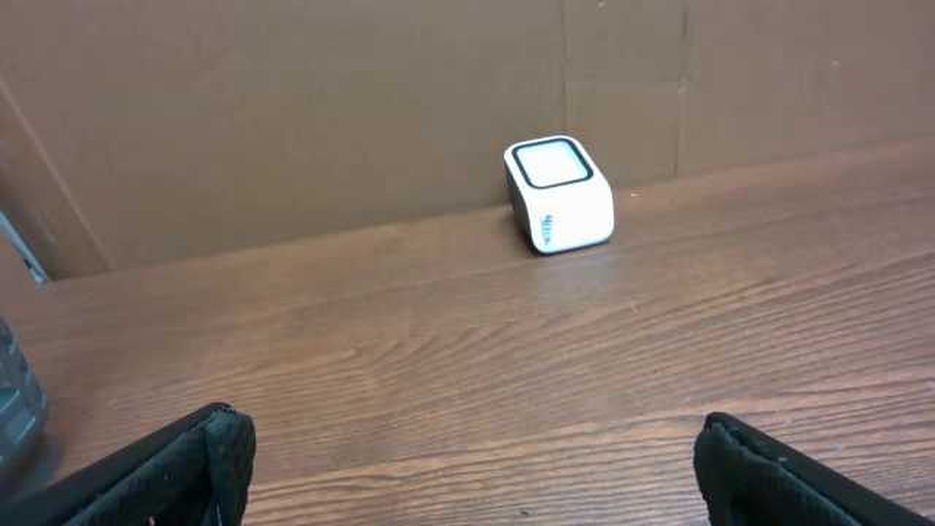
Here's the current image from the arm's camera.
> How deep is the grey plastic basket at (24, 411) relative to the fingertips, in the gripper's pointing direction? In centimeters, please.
16.4 centimeters.
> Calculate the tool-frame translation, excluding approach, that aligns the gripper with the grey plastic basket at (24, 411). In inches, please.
Left 11.6 inches, down 6.0 inches.
